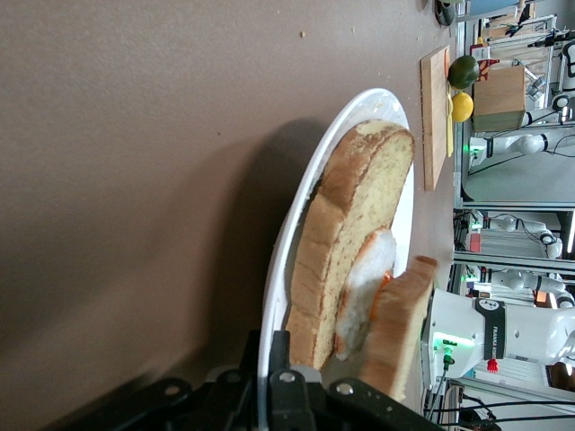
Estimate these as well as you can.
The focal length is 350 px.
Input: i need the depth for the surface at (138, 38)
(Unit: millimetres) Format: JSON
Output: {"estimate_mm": 115}
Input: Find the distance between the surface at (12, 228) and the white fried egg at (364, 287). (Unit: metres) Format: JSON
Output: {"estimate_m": 0.159}
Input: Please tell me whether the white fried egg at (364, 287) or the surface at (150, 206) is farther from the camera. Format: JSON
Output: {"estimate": "white fried egg at (364, 287)"}
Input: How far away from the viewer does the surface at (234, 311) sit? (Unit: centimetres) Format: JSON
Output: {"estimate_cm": 16.0}
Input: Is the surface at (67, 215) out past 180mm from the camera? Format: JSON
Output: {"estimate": false}
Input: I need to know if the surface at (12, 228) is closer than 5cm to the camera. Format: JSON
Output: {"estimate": false}
